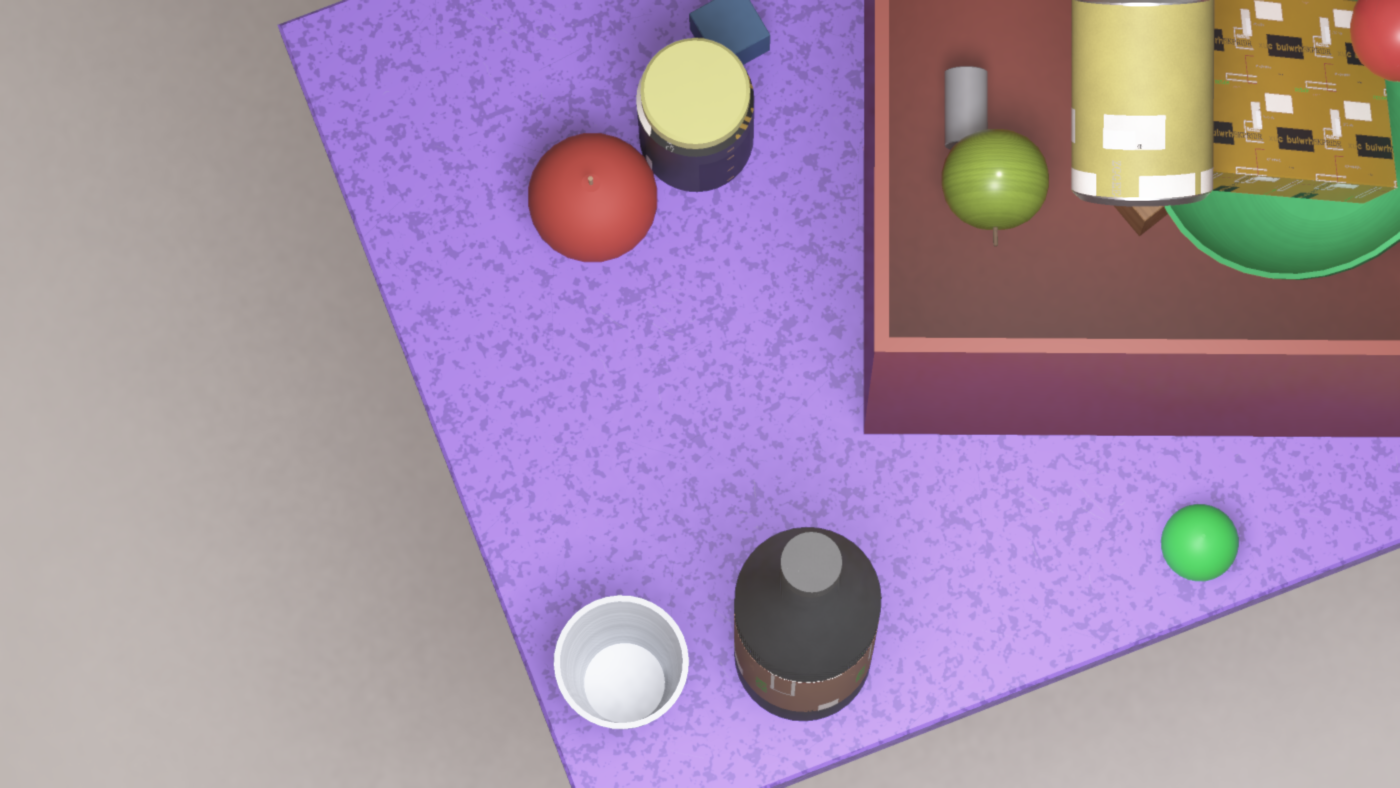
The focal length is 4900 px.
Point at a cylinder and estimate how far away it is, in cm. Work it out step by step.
Pixel: (964, 103)
Edge pixels: (966, 66), (966, 135)
Apparent span = 135 - 66 = 69 px
Real span ~ 3.9 cm
Depth = focal length * real span / apparent span = 4900 * 3.9 / 69 = 277.0 cm
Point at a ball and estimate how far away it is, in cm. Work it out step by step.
Pixel: (1199, 542)
Edge pixels: (1161, 543), (1238, 543)
Apparent span = 1238 - 1161 = 77 px
Real span ~ 4.2 cm
Depth = focal length * real span / apparent span = 4900 * 4.2 / 77 = 267.3 cm
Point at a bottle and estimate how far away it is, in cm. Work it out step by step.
Pixel: (805, 623)
Edge pixels: (734, 624), (878, 624)
Apparent span = 878 - 734 = 144 px
Real span ~ 7.4 cm
Depth = focal length * real span / apparent span = 4900 * 7.4 / 144 = 251.8 cm
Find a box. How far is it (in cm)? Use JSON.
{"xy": [1297, 104], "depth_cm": 263.0}
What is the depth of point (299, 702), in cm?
336.3
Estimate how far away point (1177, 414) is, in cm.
266.5
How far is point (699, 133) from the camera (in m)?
2.652
